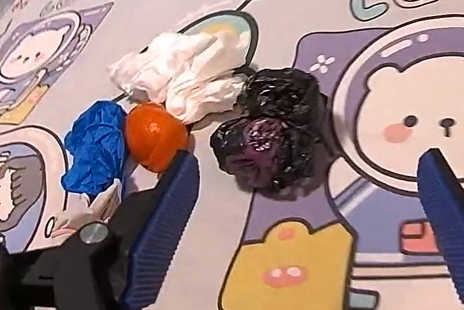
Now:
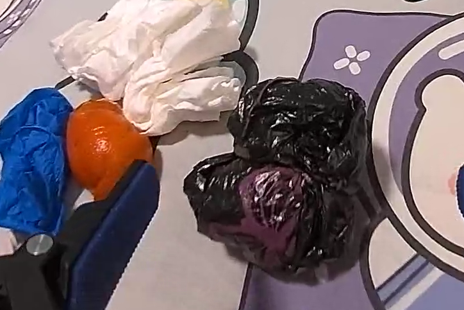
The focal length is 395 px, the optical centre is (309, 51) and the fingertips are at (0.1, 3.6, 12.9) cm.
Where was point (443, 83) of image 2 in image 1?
[383, 72]
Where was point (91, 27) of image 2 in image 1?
[136, 57]
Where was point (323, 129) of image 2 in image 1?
[292, 94]
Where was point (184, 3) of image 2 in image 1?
[205, 36]
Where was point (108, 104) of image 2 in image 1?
[155, 105]
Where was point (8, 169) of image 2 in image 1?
[80, 153]
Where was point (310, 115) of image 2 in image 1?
[282, 85]
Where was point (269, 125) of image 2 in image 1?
[259, 93]
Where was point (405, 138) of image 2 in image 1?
[355, 109]
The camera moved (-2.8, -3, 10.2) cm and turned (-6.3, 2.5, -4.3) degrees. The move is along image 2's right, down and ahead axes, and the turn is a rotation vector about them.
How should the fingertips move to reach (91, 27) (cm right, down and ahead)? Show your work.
In image 1: (136, 57)
Lens distortion: too large to triangulate
Depth ~ 24.7 cm
Right of the camera ~ -15.4 cm
Down from the camera ~ -1.7 cm
Offset = (right, down, depth) - fingertips = (-15.4, -1.7, 24.7) - (0.1, 3.6, 12.9) = (-15.5, -5.3, 11.8) cm
If I closed now, would that point be between the fingertips? no
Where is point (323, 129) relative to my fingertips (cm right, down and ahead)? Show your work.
In image 1: (292, 94)
Lens distortion: small
Corrected for the turn = (292, 94) rotated by (6.3, -2.5, 4.3) degrees = (273, 48)
Shift in y = 48 - 129 = -81 px
Pixels from centre = 48 - 51 = -3 px
Depth = (focal length * move down - pixels from centre * move ahead) / shift = (395 * (-3) - (-3) * 10.2) / (-81) = (-1185 - (-30.6)) / (-81) = -1154.4 / (-81) = 14.3 cm
Right of the camera = (x - centre x) * depth / focal length = (323 - 309) * 14.3 / 395 = 0.5 cm
Down from the camera = (y - centre y) * depth / focal length = (129 - 51) * 14.3 / 395 = 2.8 cm
Offset = (right, down, depth) - fingertips = (0.5, 2.8, 14.3) - (0.1, 3.6, 12.9) = (0.4, -0.8, 1.4) cm
If I closed now, would that point be between the fingertips? maybe
